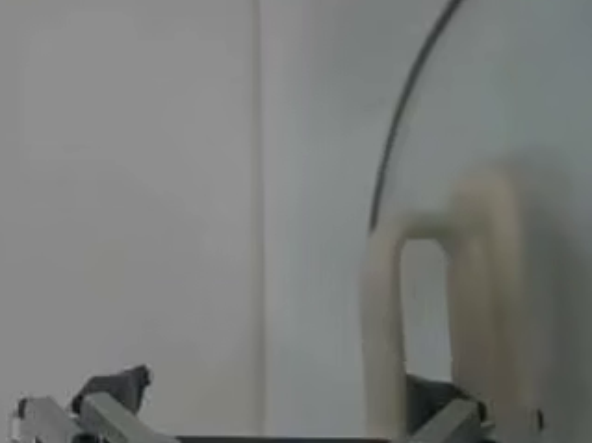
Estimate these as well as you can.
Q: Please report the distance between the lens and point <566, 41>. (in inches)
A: Looks like 8.4 inches.
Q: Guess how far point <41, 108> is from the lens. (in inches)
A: I'd estimate 19.6 inches.
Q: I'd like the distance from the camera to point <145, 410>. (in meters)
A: That's 0.526 meters.
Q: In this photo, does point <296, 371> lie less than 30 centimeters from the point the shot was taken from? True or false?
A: false
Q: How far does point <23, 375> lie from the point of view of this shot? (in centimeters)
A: Close to 49.7 centimeters.
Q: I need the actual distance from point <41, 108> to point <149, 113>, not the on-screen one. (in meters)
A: 0.089 meters
